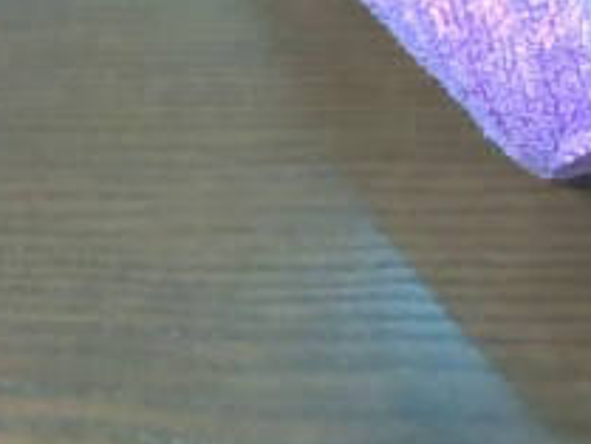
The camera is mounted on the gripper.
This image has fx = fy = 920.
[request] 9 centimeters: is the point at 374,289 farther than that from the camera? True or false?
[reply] True
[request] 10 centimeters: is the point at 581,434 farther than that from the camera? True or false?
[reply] True
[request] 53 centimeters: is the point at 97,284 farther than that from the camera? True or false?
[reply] False
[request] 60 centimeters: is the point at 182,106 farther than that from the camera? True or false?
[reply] False
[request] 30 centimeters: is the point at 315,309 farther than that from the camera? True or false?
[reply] False
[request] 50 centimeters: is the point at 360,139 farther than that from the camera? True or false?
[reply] False
